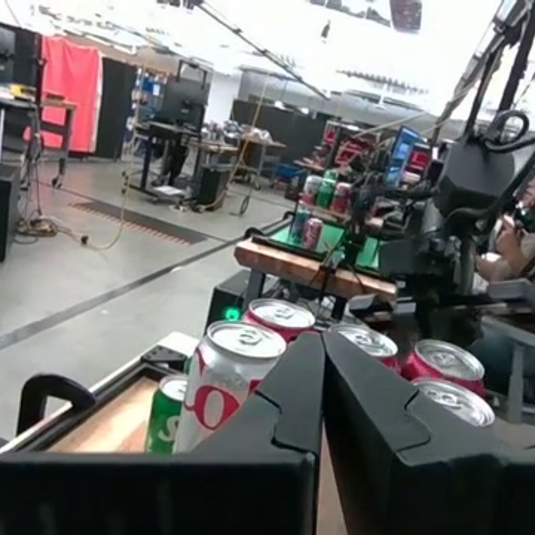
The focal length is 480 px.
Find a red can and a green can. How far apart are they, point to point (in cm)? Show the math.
Red can: at (440, 361), depth ≈ 36.8 cm
Green can: at (159, 424), depth ≈ 54.4 cm
Offset across the image ≈ 27.9 cm
Depth offset = 54.4 − 36.8 = 17.6 cm
Distance = √(offset across the image² + depth offset²) = √(27.9² + 17.6²) = 33.0 cm
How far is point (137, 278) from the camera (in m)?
3.49
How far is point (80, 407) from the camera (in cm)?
63.9
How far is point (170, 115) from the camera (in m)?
5.61
